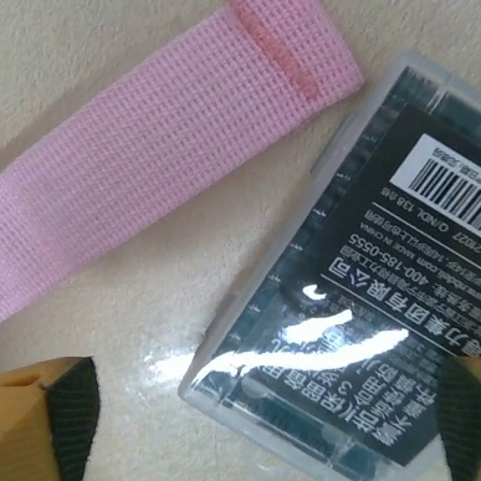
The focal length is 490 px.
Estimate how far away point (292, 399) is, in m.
0.109
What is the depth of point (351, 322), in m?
0.100
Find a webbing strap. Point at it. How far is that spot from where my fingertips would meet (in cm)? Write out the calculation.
Where the fingertips would meet: at (267, 380), depth: about 9.4 cm
Webbing strap: at (118, 194), depth: about 10.5 cm
Ahead = object depth - fingertip depth = 10.5 - 9.4 = 1.1 cm
Right of the fingertips: about -3.2 cm
Down from the fingertips: about -3.6 cm
Straight-line distance = sqrt(ahead^2 + right^2 + down^2) = sqrt(1.1^2 + (-3.2)^2 + (-3.6)^2) = 4.9 cm
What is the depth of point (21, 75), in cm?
10.2
